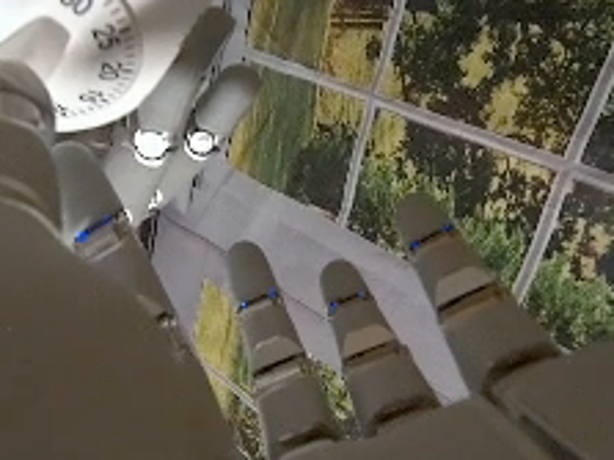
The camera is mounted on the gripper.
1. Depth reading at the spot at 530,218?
~540 millimeters
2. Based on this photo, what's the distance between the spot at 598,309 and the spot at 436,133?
~194 millimeters
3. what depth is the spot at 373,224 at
~643 millimeters
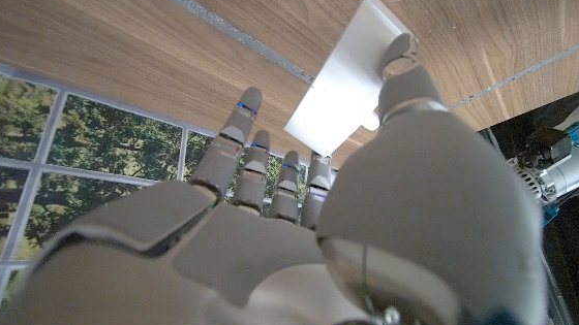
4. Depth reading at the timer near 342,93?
~139 millimeters
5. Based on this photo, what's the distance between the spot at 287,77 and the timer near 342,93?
~327 millimeters
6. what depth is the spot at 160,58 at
~387 millimeters
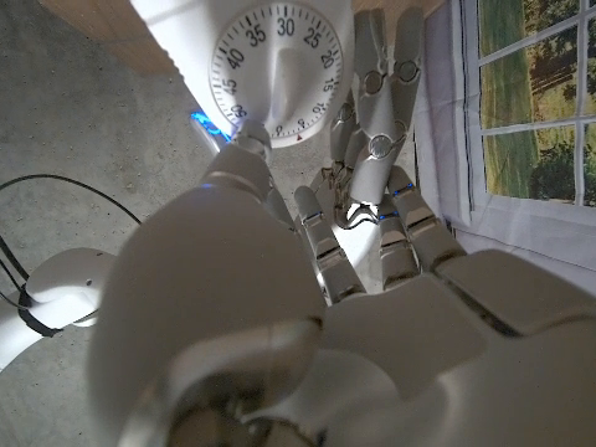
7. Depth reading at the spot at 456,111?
~622 millimeters
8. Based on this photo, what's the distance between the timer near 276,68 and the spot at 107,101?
~1010 millimeters
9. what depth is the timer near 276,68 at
~123 millimeters
